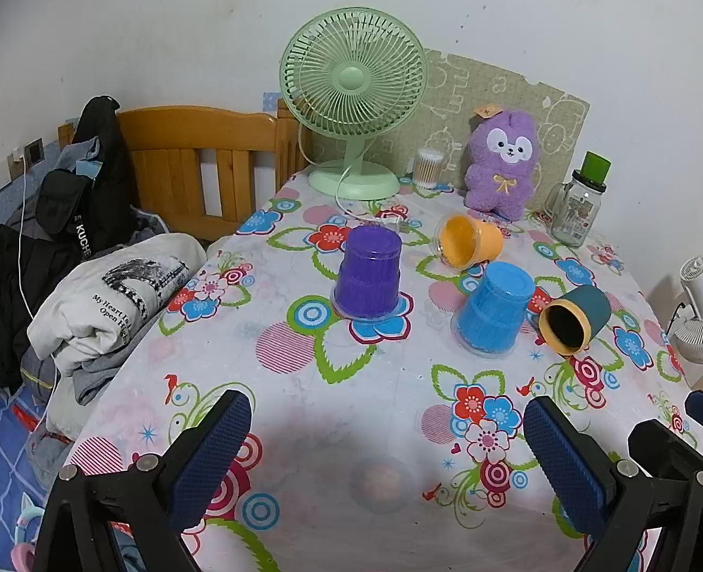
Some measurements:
Prompt: i need the depth for the orange cup
(Use "n/a" if it's out of view.)
Response: 42.0 cm.

Prompt: What's the depth to point (347, 96)?
Response: 41.9 cm.

Prompt: Locate the green desk fan and estimate the distance from the camera (centimetres). (Use "n/a" if it's out of view.)
Response: (353, 103), 42.7 cm

Prompt: Work out how far the purple plush toy is from the camera's viewpoint. (Use "n/a" if it's out of view.)
Response: 53.1 cm.

Prompt: How far is the floral tablecloth at (361, 407) from me, looking through this camera? (Use "n/a" if it's out of view.)
Response: 26.2 cm.

